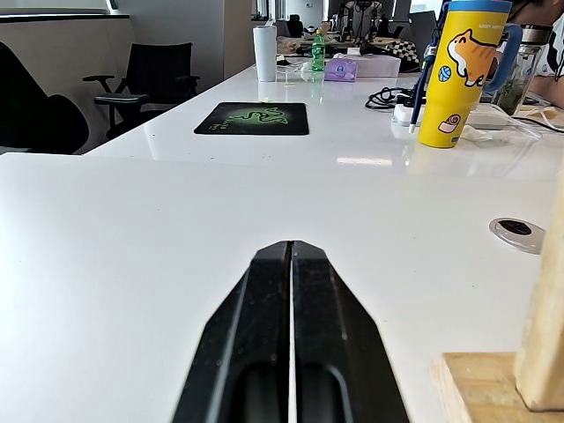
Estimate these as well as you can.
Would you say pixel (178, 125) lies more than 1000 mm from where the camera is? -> No.
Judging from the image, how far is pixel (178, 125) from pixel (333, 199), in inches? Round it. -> 17 in.
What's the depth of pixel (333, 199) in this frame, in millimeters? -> 337 mm.
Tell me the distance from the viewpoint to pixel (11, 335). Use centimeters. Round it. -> 19 cm.
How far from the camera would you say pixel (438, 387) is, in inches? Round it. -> 6 in.
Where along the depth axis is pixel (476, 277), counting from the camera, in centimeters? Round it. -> 23 cm.
